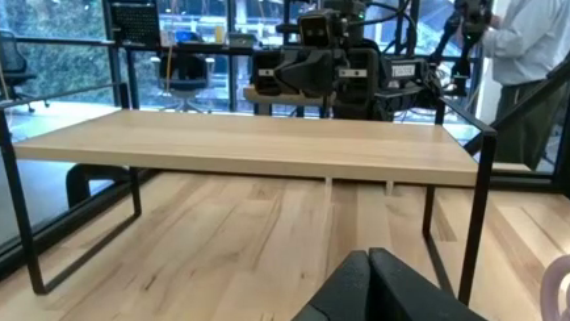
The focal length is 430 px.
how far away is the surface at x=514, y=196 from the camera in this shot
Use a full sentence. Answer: The scene depth at the surface at x=514, y=196 is 0.703 m.
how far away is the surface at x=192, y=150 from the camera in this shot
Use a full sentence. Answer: The scene depth at the surface at x=192, y=150 is 0.381 m.
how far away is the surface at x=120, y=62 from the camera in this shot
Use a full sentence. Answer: The scene depth at the surface at x=120, y=62 is 3.879 m.
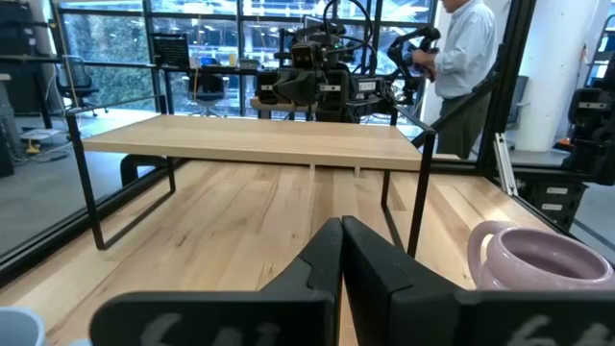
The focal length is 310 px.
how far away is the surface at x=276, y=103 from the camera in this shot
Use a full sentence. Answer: The scene depth at the surface at x=276, y=103 is 0.614 m.
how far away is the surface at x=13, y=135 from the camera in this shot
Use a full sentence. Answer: The scene depth at the surface at x=13, y=135 is 2.772 m.
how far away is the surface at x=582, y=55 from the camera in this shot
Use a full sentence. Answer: The scene depth at the surface at x=582, y=55 is 3.331 m.
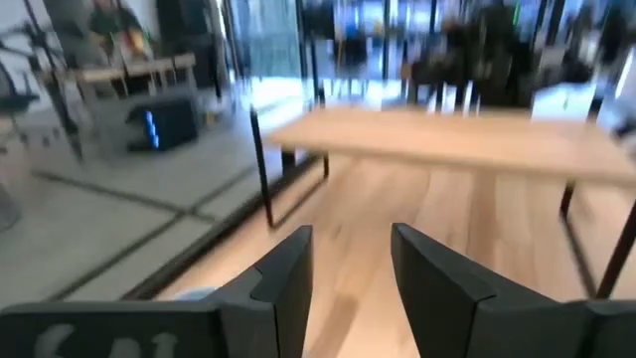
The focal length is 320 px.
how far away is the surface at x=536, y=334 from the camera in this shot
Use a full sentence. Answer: The scene depth at the surface at x=536, y=334 is 0.043 m.
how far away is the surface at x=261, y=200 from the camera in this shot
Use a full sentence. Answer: The scene depth at the surface at x=261, y=200 is 0.554 m.
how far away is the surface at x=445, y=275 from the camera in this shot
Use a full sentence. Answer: The scene depth at the surface at x=445, y=275 is 0.068 m.
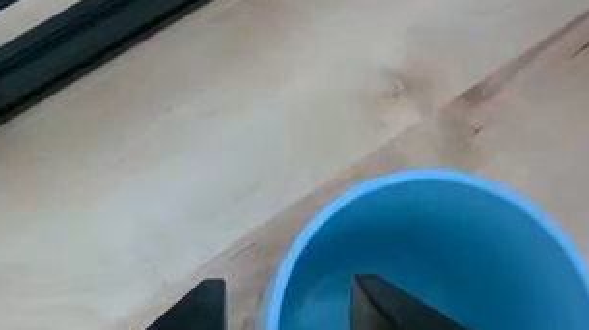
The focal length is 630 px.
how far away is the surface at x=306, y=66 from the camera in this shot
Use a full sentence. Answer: The scene depth at the surface at x=306, y=66 is 0.273 m.
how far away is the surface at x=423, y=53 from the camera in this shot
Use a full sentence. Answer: The scene depth at the surface at x=423, y=53 is 0.283 m.
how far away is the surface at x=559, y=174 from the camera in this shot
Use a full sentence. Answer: The scene depth at the surface at x=559, y=174 is 0.275 m.
